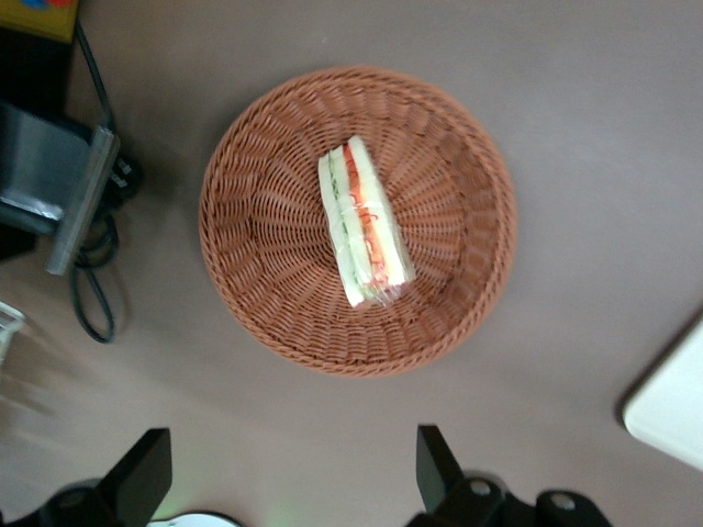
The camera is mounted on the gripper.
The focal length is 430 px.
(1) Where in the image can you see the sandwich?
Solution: [366, 223]
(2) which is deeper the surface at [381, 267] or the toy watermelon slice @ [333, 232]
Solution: I can't spot any toy watermelon slice.
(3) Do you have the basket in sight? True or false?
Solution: true
